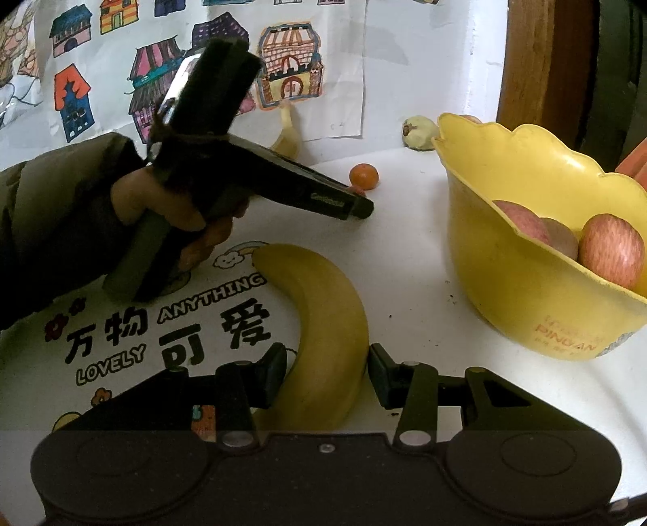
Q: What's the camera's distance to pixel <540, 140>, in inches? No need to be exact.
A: ~8in
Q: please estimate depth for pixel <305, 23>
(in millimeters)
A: ~244mm
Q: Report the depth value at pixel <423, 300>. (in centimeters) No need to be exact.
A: ~20cm
